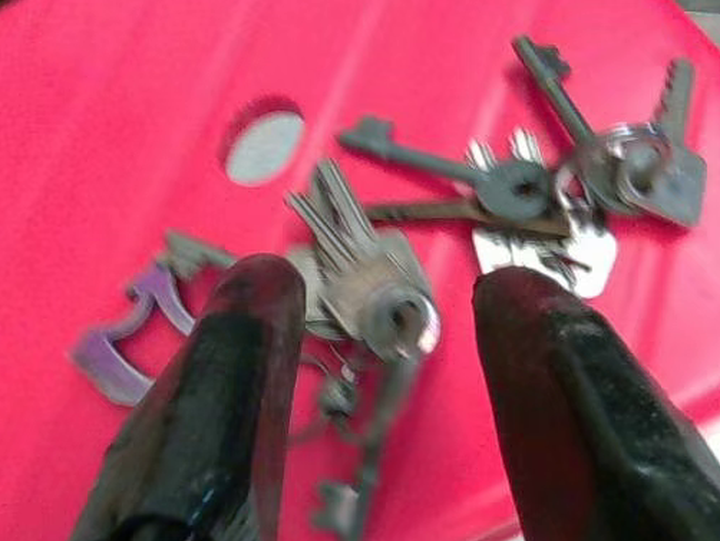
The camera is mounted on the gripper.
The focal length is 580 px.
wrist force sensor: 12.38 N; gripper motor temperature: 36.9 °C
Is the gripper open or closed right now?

It's open.

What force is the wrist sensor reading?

The wrist force sensor reads 12.38 N.

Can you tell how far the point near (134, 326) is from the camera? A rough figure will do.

About 16 cm.

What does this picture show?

Two dark gripper fingers reach toward bunches of metal keys lying on a bright pinkish-red surface.

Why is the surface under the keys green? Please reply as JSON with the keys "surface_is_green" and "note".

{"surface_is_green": false, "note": "The surface under the keys is a bright pinkish-red, not green."}

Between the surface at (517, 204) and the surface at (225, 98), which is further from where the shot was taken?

The surface at (225, 98).

